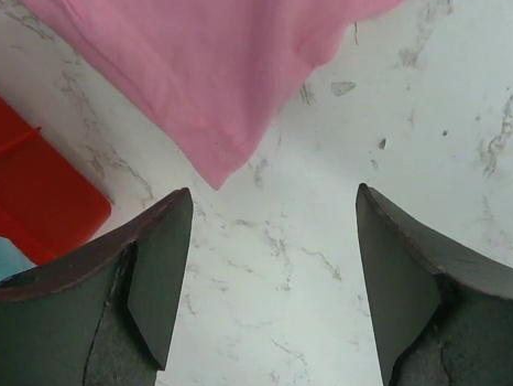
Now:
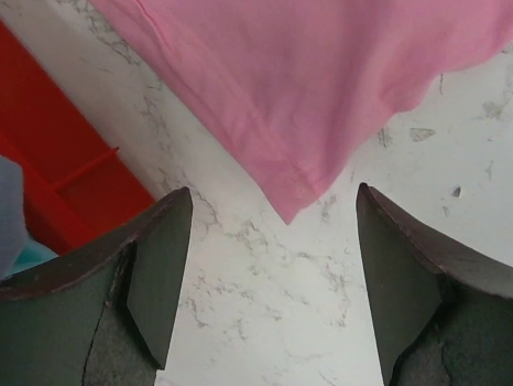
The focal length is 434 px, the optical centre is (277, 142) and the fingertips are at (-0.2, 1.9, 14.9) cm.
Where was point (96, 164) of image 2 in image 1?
[15, 145]
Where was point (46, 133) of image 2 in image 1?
out of view
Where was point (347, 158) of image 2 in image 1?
[270, 118]
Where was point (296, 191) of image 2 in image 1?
[222, 155]
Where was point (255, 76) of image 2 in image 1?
[170, 40]
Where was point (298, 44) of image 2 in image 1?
[209, 3]
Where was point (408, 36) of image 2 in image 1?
out of view
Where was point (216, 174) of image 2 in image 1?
[145, 147]
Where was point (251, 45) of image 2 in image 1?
[162, 8]
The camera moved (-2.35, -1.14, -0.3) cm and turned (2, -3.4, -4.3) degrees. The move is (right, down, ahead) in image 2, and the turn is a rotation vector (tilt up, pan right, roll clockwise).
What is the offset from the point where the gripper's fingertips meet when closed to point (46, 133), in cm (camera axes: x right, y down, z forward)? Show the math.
Match in image 1: out of view, so can't triangulate
Depth by eye ≈ 20.9 cm
Right of the camera = (x - centre x) · depth / focal length = (46 - 277) · 20.9 / 434 = -11.1 cm
Down from the camera = (y - centre y) · depth / focal length = (133 - 142) · 20.9 / 434 = -0.4 cm
From the fingertips = (right, down, depth) - fingertips = (-11.1, -0.4, 20.9) - (-0.2, 1.9, 14.9) = (-10.9, -2.3, 6.0) cm
If I closed now, would that point be between the fingertips? no
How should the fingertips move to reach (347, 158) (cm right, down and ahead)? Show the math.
Match in image 1: (270, 118)
Lens distortion: small
Corrected for the turn = (270, 118) rotated by (-2, 3.4, 4.3) degrees = (297, 134)
Disparity in x = 297 - 347 = -50 px
Pixels from centre = 297 - 277 = 20 px
Depth = (focal length · move right - pixels from centre · move ahead) / disparity = (434 · (-2.35) - 20 · (-0.3)) / (-50) = (-1019.9 - (-6)) / (-50) = -1013.9 / (-50) = 20.3 cm
Right of the camera = (x - centre x) · depth / focal length = (347 - 277) · 20.3 / 434 = 3.3 cm
Down from the camera = (y - centre y) · depth / focal length = (158 - 142) · 20.3 / 434 = 0.7 cm
From the fingertips = (right, down, depth) - fingertips = (3.3, 0.7, 20.3) - (-0.2, 1.9, 14.9) = (3.5, -1.2, 5.4) cm
If I closed now, would that point be between the fingertips? no
